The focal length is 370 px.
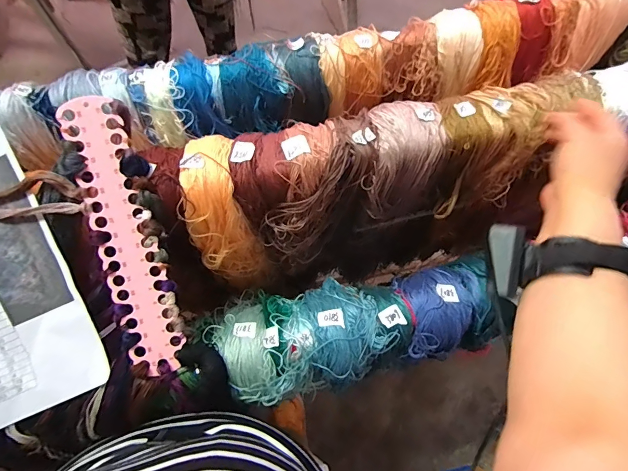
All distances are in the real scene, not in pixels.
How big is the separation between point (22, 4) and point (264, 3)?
4.286 ft

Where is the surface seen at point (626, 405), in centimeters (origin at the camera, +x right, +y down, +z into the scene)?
(21.9, 12.0, 26.2)

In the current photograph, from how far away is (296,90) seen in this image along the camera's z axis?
1.747ft

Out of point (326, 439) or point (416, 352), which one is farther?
point (326, 439)

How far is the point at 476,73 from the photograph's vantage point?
0.570m

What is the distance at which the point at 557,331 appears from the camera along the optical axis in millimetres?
301

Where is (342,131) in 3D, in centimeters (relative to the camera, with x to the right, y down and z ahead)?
(3.3, -11.9, 42.7)

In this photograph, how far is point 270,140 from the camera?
42.2cm

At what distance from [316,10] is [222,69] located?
171.2 centimetres

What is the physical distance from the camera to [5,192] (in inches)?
15.08

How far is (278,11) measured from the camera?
1.811 m

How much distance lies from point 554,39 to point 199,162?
1.847 ft

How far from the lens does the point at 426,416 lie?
1259 mm

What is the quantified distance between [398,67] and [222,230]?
1.162 feet

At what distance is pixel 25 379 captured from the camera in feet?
1.279

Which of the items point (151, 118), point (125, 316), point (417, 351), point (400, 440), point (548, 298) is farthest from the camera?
point (400, 440)

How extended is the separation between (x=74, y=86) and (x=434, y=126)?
0.472 metres

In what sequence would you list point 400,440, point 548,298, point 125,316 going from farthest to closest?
point 400,440, point 125,316, point 548,298

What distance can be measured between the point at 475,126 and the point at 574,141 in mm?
99

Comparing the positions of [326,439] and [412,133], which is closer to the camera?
[412,133]

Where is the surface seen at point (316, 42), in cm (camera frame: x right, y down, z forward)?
(0.4, -27.5, 53.2)

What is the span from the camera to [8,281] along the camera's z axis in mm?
386

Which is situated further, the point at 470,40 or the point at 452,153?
the point at 470,40
